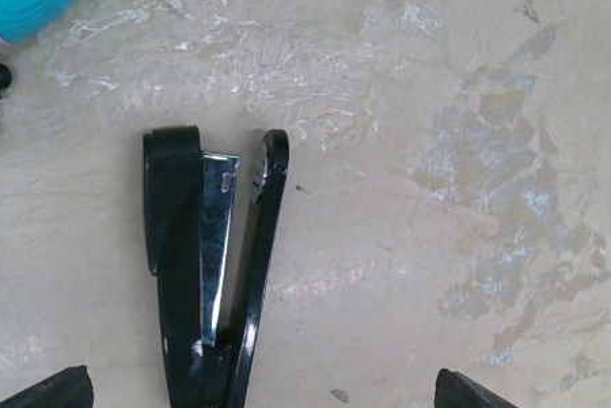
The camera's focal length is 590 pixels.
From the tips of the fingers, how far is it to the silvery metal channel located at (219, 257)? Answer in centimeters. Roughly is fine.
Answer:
The straight-line distance between the gripper tips and the silvery metal channel located at (219, 257) is 13 cm.
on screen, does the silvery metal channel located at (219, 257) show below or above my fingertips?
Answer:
In the camera image, the silvery metal channel located at (219, 257) is above the fingertips.
